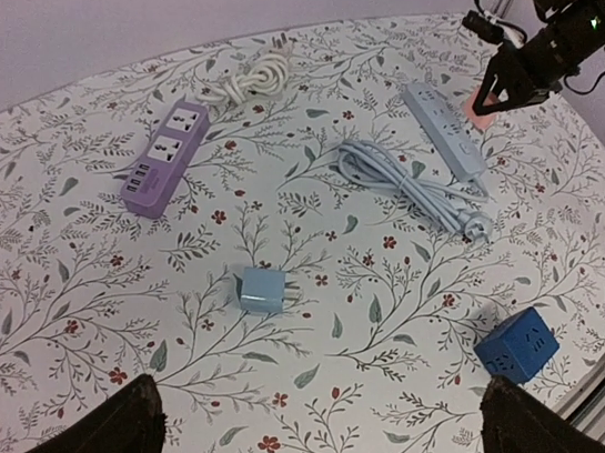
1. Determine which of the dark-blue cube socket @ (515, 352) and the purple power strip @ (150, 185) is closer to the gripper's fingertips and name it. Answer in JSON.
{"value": "dark-blue cube socket"}
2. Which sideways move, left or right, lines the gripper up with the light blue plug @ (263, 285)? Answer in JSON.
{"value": "left"}
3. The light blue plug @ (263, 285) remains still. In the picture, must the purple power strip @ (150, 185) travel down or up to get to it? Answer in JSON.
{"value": "down"}
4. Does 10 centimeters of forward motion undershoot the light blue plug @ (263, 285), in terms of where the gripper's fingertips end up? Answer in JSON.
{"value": true}
